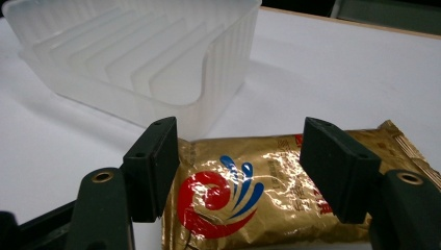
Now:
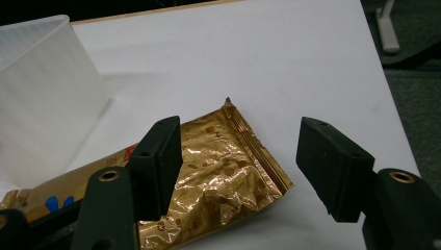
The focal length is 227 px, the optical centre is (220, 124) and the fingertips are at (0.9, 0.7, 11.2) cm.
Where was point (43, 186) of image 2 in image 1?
[208, 143]
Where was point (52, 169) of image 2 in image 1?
[202, 129]
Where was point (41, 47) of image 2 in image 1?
[243, 21]
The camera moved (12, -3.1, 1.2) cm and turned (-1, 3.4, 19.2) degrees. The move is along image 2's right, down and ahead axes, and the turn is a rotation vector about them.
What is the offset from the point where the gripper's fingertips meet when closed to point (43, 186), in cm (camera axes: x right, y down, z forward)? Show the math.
Match in image 1: (208, 143)
Lens distortion: small
Without the rotation = (208, 143) rotated by (1, -3.4, -19.2) degrees = (201, 144)
Disparity in x = 201 − 43 = 158 px
Pixels from centre = 201 − 220 = -19 px
Depth = (focal length × move right − pixels from centre × move ahead) ÷ disparity = (227 × 12 − (-19) × 1.2) ÷ 158 = (2724 − (-22.8)) ÷ 158 = 2746.8 ÷ 158 = 17.4 cm
Right of the camera = (x − centre x) × depth ÷ focal length = (43 − 220) × 17.4 ÷ 227 = -13.6 cm
Down from the camera = (y − centre y) × depth ÷ focal length = (186 − 124) × 17.4 ÷ 227 = 4.8 cm
From the fingertips = (right, down, depth) − fingertips = (-13.6, 4.8, 17.4) − (0.9, 0.7, 11.2) = (-14.5, 4.1, 6.2) cm
Between the fingers? no
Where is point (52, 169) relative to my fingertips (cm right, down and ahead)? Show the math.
Match in image 1: (202, 129)
Lens distortion: small
Without the rotation = (202, 129) rotated by (1, -3.4, -19.2) degrees = (191, 133)
Disparity in x = 191 − 52 = 139 px
Pixels from centre = 191 − 220 = -29 px
Depth = (focal length × move right − pixels from centre × move ahead) ÷ disparity = (227 × 12 − (-29) × 1.2) ÷ 139 = (2724 − (-34.8)) ÷ 139 = 2758.8 ÷ 139 = 19.8 cm
Right of the camera = (x − centre x) × depth ÷ focal length = (52 − 220) × 19.8 ÷ 227 = -14.7 cm
Down from the camera = (y − centre y) × depth ÷ focal length = (169 − 124) × 19.8 ÷ 227 = 3.9 cm
From the fingertips = (right, down, depth) − fingertips = (-14.7, 3.9, 19.8) − (0.9, 0.7, 11.2) = (-15.6, 3.2, 8.6) cm
Between the fingers? no
